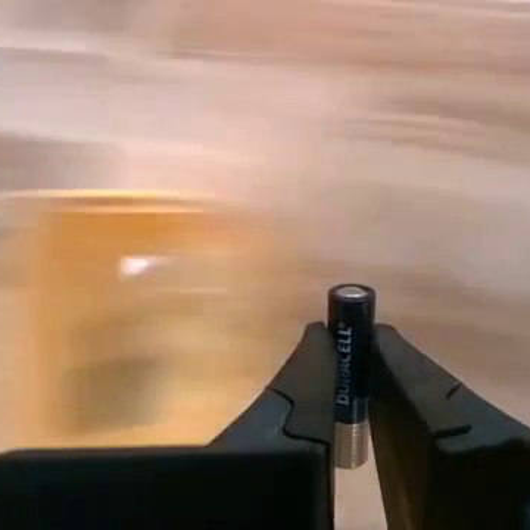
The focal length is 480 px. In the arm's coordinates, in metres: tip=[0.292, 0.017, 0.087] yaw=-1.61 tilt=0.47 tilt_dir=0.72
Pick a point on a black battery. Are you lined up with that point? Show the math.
Black battery: at (352, 354)
Where the gripper would land: (410, 305)
Error right in the picture ≈ 0.003 m
Error up in the picture ≈ 0.001 m
Picture right, in the arm's axes = (cos(yaw), sin(yaw)) = (cos(-1.61), sin(-1.61)) = (-0.039, -0.999)
Picture up, in the arm's axes = (-sin(yaw), cos(yaw)) = (0.999, -0.039)
Move = error right * picture right + error up * picture up = 0.003 * (-0.039, -0.999) + 0.001 * (0.999, -0.039) = (0.001, -0.003) m
Goal = tip + move = (0.292, 0.017) + (0.001, -0.003) = (0.293, 0.014) m
Distance to move = sqrt(0.001^2 + (-0.003)^2) = 0.003 m
Lined up (within 0.02 m)? 0.003 < 0.02, so yes
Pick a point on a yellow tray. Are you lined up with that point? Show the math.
Yellow tray: at (106, 324)
Where the gripper would land: (410, 305)
Error right in the picture ≈ -0.152 m
Error up in the picture ≈ -0.015 m
Picture right, in the arm's axes = (cos(yaw), sin(yaw)) = (cos(-1.61), sin(-1.61)) = (-0.039, -0.999)
Picture up, in the arm's axes = (-sin(yaw), cos(yaw)) = (0.999, -0.039)
Move = error right * picture right + error up * picture up = -0.152 * (-0.039, -0.999) + (-0.015) * (0.999, -0.039) = (-0.009, 0.152) m
Goal = tip + move = (0.292, 0.017) + (-0.009, 0.152) = (0.283, 0.169) m
Distance to move = sqrt((-0.009)^2 + 0.152^2) = 0.152 m
Lined up (within 0.02 m)? 0.152 >= 0.02, so no
